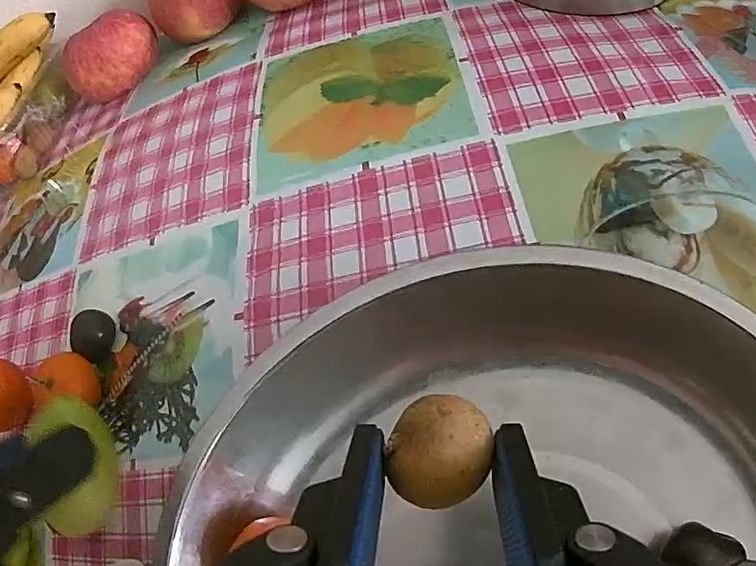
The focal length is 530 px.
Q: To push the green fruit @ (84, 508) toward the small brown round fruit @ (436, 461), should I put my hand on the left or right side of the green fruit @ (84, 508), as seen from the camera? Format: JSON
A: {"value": "left"}
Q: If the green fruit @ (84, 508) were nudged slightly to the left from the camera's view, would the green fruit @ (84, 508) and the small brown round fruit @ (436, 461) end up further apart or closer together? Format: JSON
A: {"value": "further apart"}
